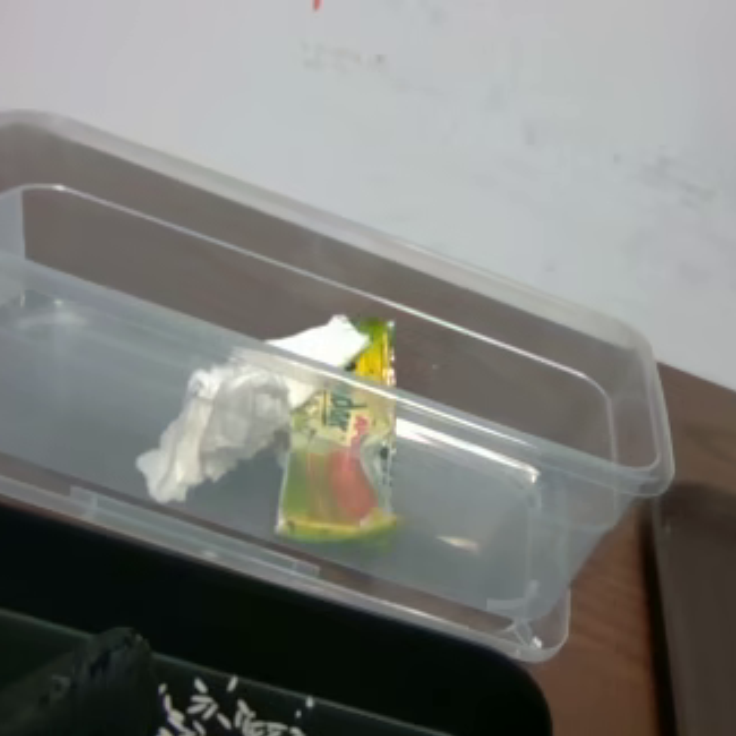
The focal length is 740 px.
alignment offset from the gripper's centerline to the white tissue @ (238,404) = 0.084 m to the left, 0.043 m down
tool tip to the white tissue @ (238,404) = 0.192 m
